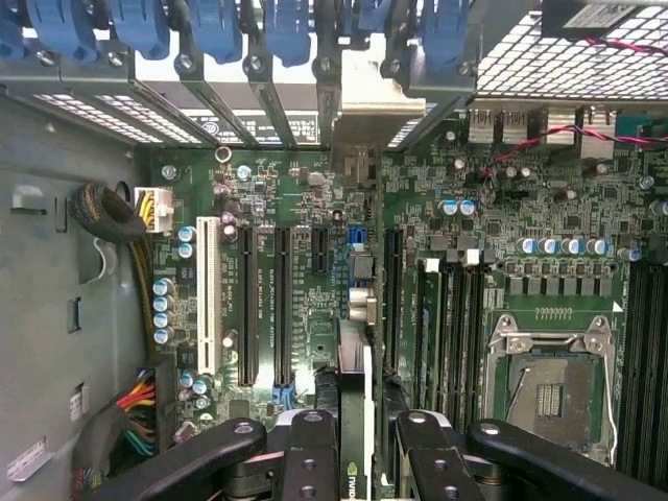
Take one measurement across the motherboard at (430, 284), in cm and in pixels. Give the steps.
True size ≈ 27.5 cm
Opposite edges: (155, 263), (629, 300)
Size in the image = √((629 - 155)² + (300 - 263)²) = 475 px
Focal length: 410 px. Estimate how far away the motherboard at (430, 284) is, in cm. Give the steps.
Depth = focal length × true size / size in the image = 410 × 27.5 / 475 = 23.7 cm
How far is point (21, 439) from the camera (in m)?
0.14
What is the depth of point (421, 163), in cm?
23.0
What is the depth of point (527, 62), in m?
0.15
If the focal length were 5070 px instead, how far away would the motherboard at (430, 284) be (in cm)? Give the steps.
Depth = focal length × true size / size in the image = 5070 × 27.5 / 475 = 293.5 cm
